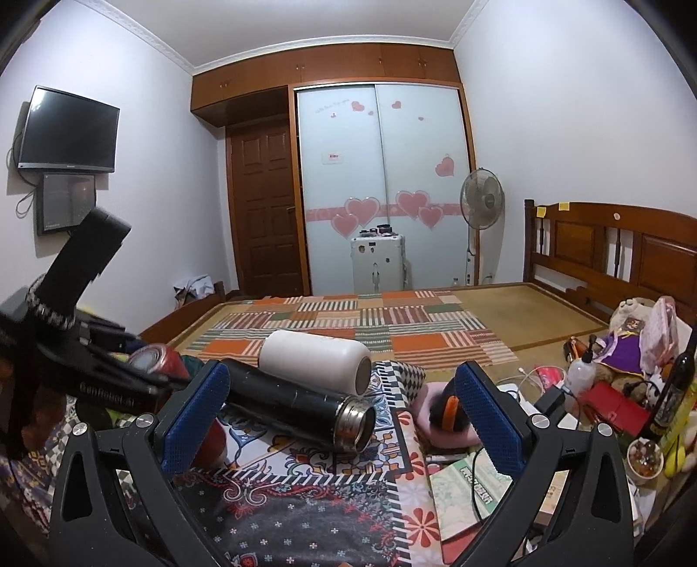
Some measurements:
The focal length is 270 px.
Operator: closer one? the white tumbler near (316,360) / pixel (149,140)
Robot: white tumbler near (316,360)
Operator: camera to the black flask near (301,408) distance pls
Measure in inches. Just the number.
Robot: 9.5
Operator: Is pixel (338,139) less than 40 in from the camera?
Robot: No
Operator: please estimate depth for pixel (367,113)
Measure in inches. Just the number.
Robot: 76.5
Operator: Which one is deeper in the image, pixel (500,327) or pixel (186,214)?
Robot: pixel (186,214)
